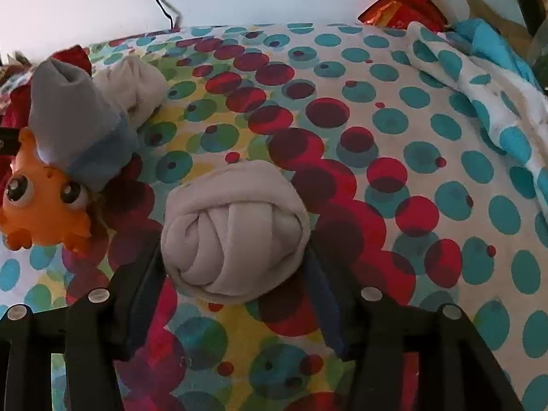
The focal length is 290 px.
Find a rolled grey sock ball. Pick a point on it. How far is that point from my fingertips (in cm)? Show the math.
Where the fingertips would meet: at (234, 245), depth ≈ 12.9 cm
Rolled grey sock ball: at (233, 229), depth ≈ 9.1 cm
Forward = object depth - fingertip depth = 9.1 - 12.9 = -3.8 cm
Right of the fingertips ≈ -0.1 cm
Down from the fingertips ≈ -1.6 cm
Straight-line distance = √(forward² + right² + down²) = √((-3.8)² + (-0.1)² + (-1.6)²) = 4.1 cm
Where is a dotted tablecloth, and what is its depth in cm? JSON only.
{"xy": [399, 126], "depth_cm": 15.7}
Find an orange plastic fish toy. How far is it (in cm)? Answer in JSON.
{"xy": [43, 207], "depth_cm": 12.0}
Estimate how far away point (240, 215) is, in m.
0.09
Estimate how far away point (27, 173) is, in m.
0.12
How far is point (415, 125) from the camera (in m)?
0.15
